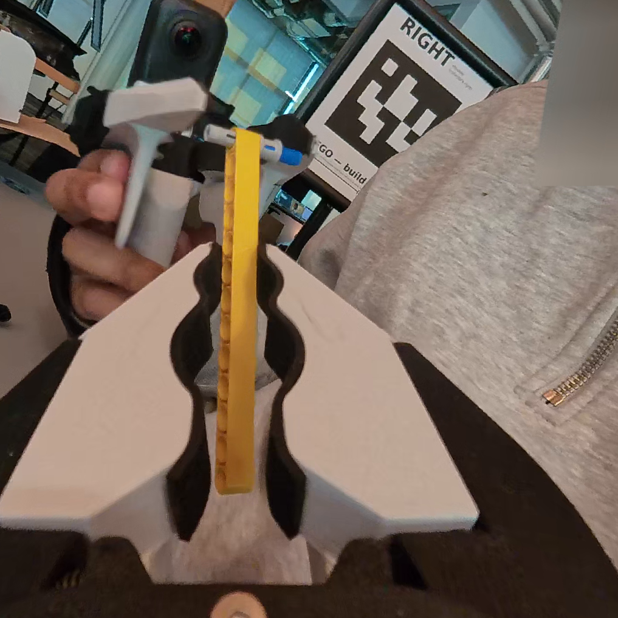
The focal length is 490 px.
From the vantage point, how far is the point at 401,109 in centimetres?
77.0

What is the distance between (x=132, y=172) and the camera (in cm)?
17.5

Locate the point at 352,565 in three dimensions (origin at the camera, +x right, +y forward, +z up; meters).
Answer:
(0.004, 0.061, -0.031)

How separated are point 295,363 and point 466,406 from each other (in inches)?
1.19

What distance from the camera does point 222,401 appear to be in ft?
0.448

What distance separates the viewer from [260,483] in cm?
23.2

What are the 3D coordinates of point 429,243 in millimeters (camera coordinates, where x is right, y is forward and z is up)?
(66, 290, 38)

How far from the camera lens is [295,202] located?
1.919 meters

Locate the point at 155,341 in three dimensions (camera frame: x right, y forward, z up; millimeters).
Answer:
(-30, 91, -6)

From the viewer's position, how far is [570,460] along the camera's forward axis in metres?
0.205

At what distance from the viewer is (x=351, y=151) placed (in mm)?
778

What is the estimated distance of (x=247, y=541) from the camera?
0.215 metres

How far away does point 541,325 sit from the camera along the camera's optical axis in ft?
0.799
